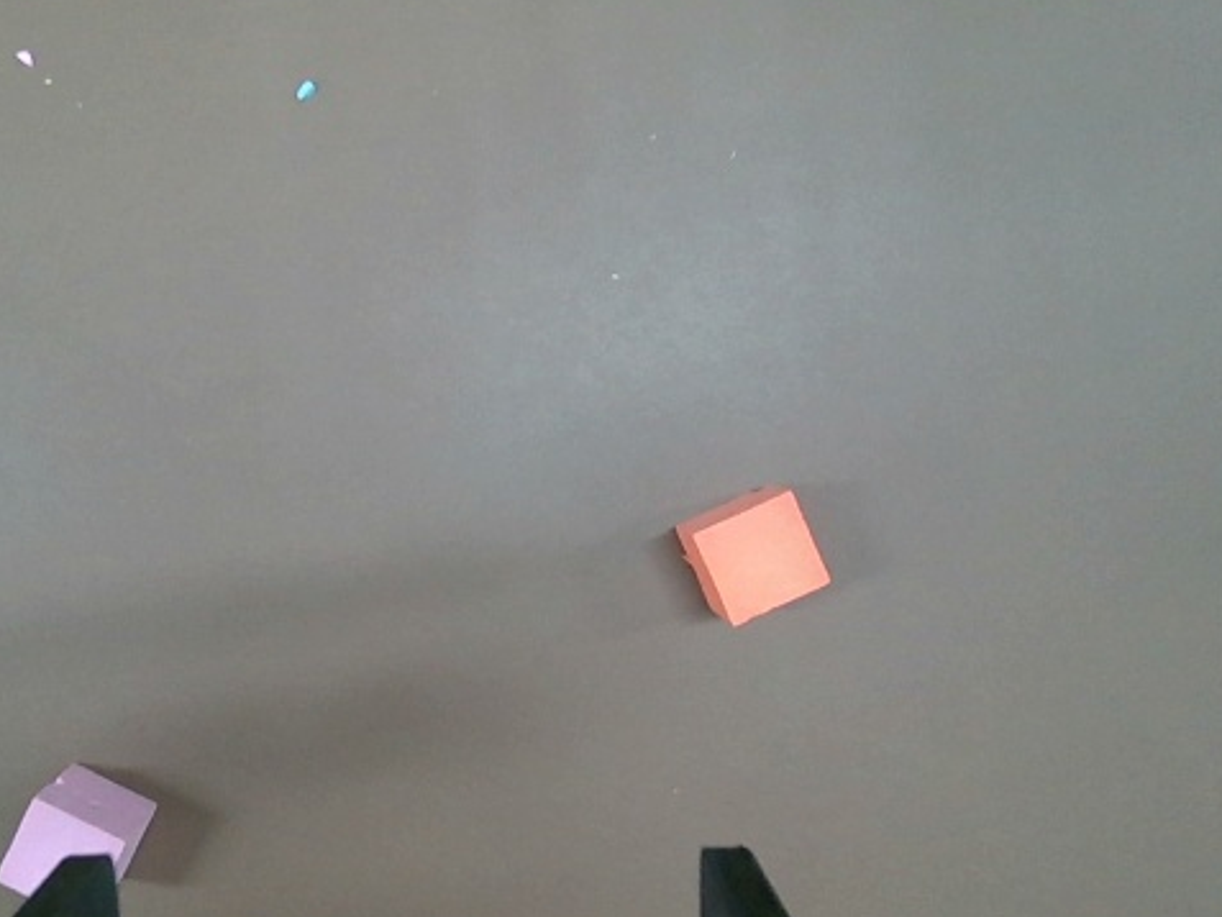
<question>Is the width of the orange foam cube at <754, 557> over 0.03 m? (Y/N)</question>
<answer>Y</answer>
<question>The orange foam cube at <754, 557> stays where it is. Does the pink block at <80, 813> need to be moved left or right to reach it?</question>
<answer>right</answer>
<question>Moving the orange foam cube at <754, 557> toward the pink block at <80, 813>: up or down, as seen in the picture?</question>
<answer>down</answer>
